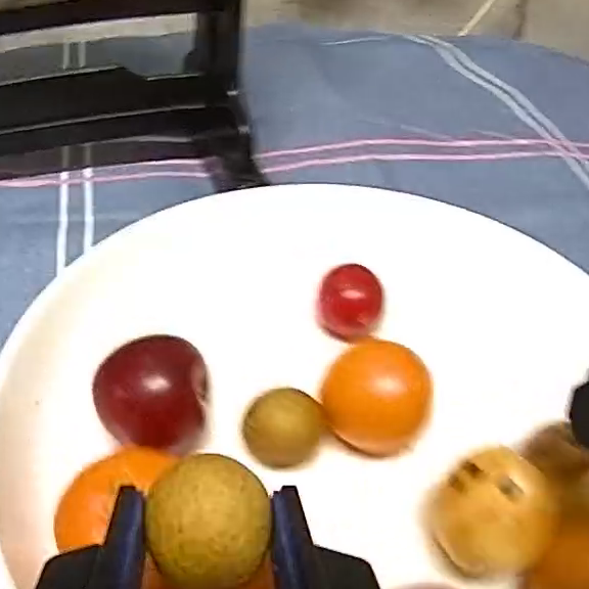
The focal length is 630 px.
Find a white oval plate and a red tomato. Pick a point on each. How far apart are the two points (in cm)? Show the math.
White oval plate: at (508, 323), depth ≈ 24.7 cm
Red tomato: at (349, 296), depth ≈ 23.8 cm
Gap across the image ≈ 7.5 cm
Depth gap = 24.7 − 23.8 = 0.9 cm
Distance = √(gap across the image² + depth gap²) = √(7.5² + 0.9²) = 7.6 cm
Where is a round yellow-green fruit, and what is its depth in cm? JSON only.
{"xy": [207, 503], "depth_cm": 11.1}
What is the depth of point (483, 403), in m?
0.23
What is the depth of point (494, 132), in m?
0.37
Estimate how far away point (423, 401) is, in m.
0.19
